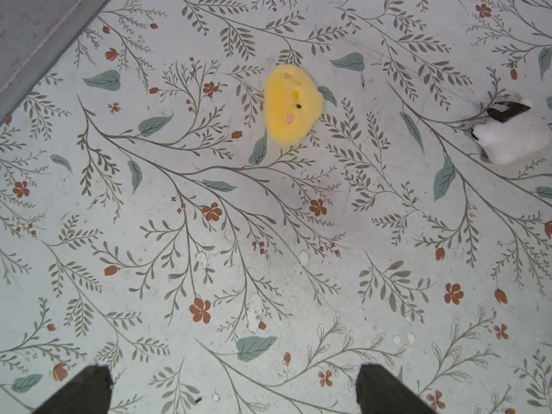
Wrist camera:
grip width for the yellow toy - 0.047 m
